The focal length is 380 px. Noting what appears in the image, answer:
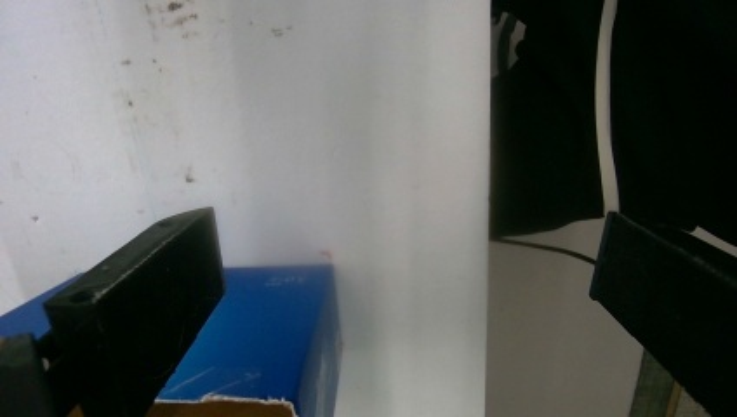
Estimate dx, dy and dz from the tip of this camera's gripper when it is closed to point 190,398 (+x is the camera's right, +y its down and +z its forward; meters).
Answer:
(-0.103, 0.092, 0.083)

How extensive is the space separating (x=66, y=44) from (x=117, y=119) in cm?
6.5

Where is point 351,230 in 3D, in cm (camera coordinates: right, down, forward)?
(-1.5, 1.9, 33.6)

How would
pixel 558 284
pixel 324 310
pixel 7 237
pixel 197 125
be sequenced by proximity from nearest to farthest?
pixel 324 310 → pixel 197 125 → pixel 7 237 → pixel 558 284

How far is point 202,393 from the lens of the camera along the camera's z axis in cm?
19.9

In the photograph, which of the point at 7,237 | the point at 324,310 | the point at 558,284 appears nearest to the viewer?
the point at 324,310

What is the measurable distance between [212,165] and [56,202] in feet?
0.500

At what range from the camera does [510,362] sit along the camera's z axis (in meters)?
1.100

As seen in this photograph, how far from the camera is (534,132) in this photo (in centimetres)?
41.1

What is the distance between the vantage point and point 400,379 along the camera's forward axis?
1.250ft

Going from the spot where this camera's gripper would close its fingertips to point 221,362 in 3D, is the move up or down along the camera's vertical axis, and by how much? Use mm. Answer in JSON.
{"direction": "down", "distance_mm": 84}

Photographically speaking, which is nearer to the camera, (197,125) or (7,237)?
(197,125)

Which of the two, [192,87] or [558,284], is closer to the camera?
[192,87]

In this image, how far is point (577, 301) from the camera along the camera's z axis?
103.0cm

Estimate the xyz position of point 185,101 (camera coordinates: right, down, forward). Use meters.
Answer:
(-0.151, -0.088, 0.308)

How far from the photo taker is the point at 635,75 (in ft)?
1.140

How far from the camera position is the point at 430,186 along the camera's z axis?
0.322 metres

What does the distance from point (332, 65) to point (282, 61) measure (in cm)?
4.0

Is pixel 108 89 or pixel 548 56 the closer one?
pixel 108 89

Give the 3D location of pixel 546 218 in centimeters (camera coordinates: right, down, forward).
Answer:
(19.9, 1.0, 42.1)

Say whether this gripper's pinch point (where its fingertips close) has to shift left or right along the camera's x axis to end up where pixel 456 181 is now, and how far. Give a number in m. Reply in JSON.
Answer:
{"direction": "right", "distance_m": 0.064}

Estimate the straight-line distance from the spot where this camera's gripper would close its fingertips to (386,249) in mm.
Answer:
228

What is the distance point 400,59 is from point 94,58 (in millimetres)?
245

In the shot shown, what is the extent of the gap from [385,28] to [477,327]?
27.6 centimetres

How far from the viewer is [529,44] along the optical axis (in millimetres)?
429

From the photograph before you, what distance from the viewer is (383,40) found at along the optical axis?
289mm
